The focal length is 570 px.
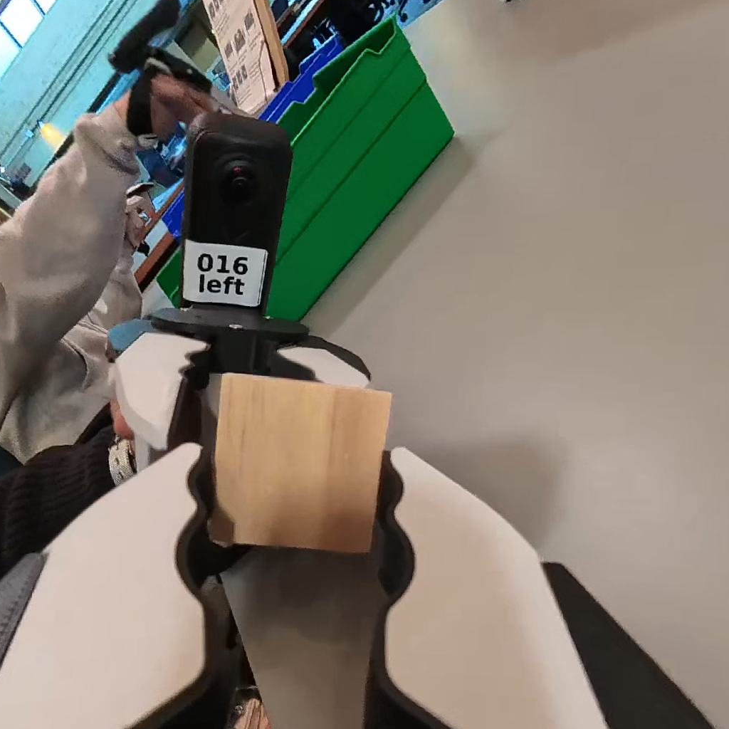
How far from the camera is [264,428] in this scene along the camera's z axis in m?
0.127

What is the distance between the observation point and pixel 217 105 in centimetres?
79.5

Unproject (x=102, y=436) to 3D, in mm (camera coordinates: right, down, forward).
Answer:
(-159, 46, 327)

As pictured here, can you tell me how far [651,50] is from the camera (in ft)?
1.327

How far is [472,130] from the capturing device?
1.785 ft

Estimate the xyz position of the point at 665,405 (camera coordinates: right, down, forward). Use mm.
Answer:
(100, 18, 210)

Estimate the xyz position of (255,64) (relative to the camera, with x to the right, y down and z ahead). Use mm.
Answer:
(-223, -546, 1233)

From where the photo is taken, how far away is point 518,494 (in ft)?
0.732

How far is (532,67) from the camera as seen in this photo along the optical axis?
537mm

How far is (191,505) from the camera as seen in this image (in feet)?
0.326

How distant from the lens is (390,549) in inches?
4.05

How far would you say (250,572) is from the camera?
315mm

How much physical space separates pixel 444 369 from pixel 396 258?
0.569ft
